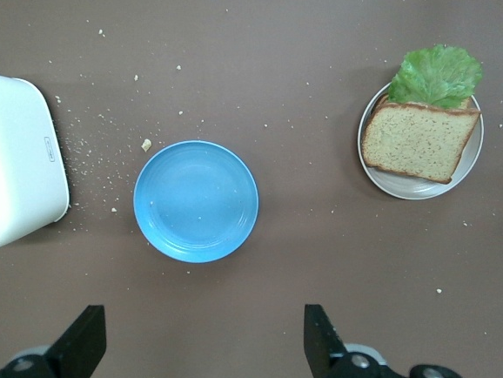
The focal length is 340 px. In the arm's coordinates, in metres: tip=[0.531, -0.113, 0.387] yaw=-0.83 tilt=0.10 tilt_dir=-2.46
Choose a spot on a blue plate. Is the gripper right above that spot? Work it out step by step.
Blue plate: at (196, 201)
Going straight down, the gripper lands at: (222, 177)
Offset right in the image ≈ -0.044 m
Offset up in the image ≈ -0.039 m
Image right, in the arm's axes = (cos(yaw), sin(yaw)) = (cos(-0.83), sin(-0.83)) = (0.675, -0.738)
Image up, in the arm's axes = (-sin(yaw), cos(yaw)) = (0.738, 0.675)
Move = offset right × image right + offset up × image up = -0.044 × (0.675, -0.738) + (-0.039) × (0.738, 0.675) = (-0.058, 0.006) m
Target = tip + move = (0.531, -0.113) + (-0.058, 0.006) = (0.473, -0.107) m
Length of the move = √((-0.058)² + 0.006²) = 0.058 m
Lined up (within 0.02 m)? 0.058 ≥ 0.02, so no
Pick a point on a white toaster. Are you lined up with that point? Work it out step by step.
White toaster: at (7, 182)
Going straight down, the gripper lands at: (222, 177)
Offset right in the image ≈ -0.258 m
Offset up in the image ≈ 0.025 m
Image right, in the arm's axes = (cos(yaw), sin(yaw)) = (cos(-0.83), sin(-0.83)) = (0.675, -0.738)
Image up, in the arm's axes = (-sin(yaw), cos(yaw)) = (0.738, 0.675)
Move = offset right × image right + offset up × image up = -0.258 × (0.675, -0.738) + 0.025 × (0.738, 0.675) = (-0.156, 0.207) m
Target = tip + move = (0.531, -0.113) + (-0.156, 0.207) = (0.375, 0.094) m
Length of the move = √((-0.156)² + 0.207²) = 0.259 m
Lined up (within 0.02 m)? 0.259 ≥ 0.02, so no
